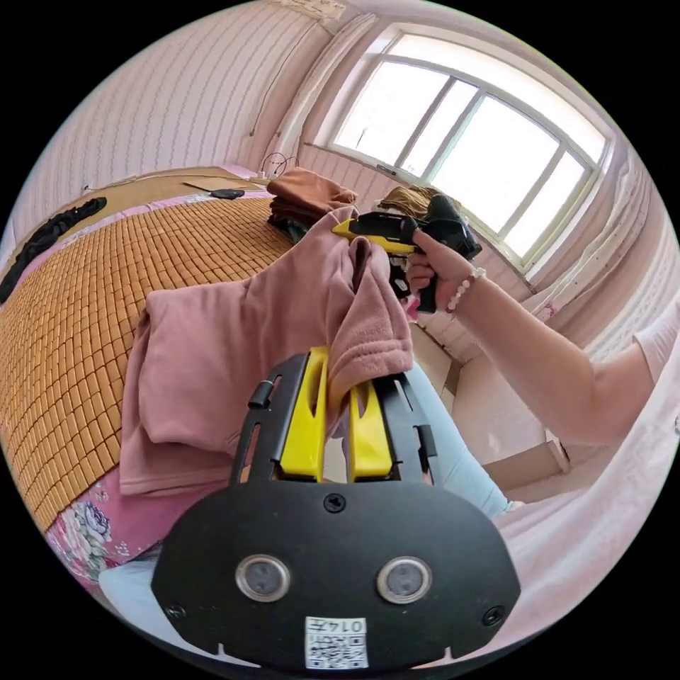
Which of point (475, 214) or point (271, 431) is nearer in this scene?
point (271, 431)

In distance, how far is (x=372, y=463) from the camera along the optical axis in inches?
2.45

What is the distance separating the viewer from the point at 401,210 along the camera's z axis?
20.81 inches

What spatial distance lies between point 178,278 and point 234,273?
0.144 m

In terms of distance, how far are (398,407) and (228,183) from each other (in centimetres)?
156.9

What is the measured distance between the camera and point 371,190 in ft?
4.664

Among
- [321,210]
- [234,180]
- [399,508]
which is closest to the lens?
[399,508]

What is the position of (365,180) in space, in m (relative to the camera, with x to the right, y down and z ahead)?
(0.199, -1.456, 1.394)

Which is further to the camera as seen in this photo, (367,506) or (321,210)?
(321,210)

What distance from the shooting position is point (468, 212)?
1.254 meters

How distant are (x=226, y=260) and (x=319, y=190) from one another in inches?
18.46

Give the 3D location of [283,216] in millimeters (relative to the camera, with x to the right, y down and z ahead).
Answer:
(-215, -474, 620)

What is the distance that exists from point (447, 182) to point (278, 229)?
1.629 m

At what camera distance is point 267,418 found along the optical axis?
0.075 metres

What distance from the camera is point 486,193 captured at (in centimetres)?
113.3

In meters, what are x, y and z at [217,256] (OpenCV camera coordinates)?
(-0.358, -0.257, 0.468)

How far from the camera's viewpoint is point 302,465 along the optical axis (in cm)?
6.0

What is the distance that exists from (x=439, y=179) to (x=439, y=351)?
1735mm

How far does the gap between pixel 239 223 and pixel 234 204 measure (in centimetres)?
24.7

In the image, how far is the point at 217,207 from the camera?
64.6 cm

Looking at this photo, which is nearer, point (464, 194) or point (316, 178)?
point (316, 178)

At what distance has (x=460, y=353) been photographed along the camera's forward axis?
6.530 ft

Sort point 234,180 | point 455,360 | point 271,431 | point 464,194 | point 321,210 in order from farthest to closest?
point 455,360
point 464,194
point 234,180
point 321,210
point 271,431
